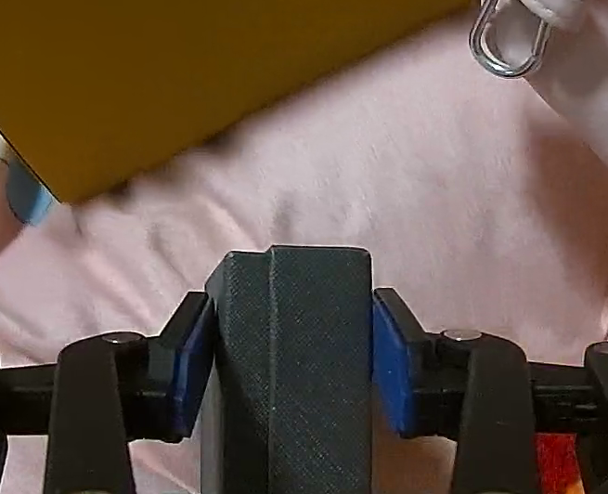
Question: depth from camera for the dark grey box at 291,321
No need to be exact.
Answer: 134 millimeters

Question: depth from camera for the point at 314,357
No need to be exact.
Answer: 131 millimeters

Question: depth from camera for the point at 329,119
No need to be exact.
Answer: 254 millimeters

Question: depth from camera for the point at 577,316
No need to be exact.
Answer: 235 millimeters

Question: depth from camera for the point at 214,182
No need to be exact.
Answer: 260 millimeters

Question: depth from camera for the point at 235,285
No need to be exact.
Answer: 138 millimeters

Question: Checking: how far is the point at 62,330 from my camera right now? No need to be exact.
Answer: 215 millimeters

